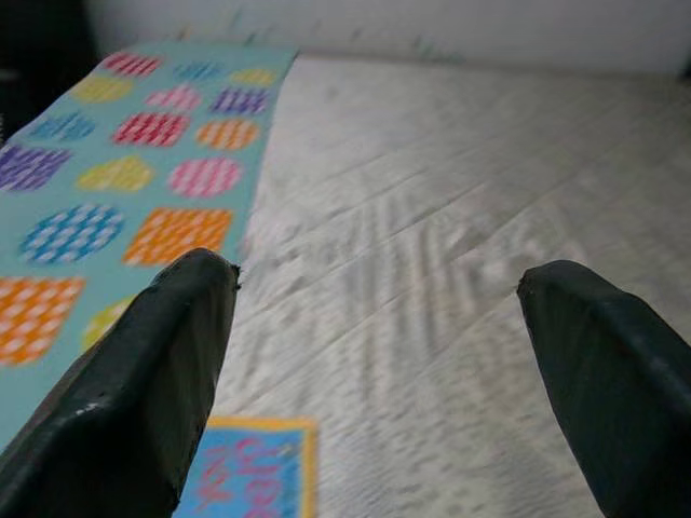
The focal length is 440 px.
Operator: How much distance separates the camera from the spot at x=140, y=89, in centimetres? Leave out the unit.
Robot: 103.4
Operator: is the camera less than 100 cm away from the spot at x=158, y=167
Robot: Yes.
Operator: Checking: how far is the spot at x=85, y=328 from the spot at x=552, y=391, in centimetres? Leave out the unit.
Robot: 55.5
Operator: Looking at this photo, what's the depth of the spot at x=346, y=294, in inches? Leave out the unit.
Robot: 23.1
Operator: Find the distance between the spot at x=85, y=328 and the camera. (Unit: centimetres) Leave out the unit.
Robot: 51.7
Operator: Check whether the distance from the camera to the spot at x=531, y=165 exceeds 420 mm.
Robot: Yes.
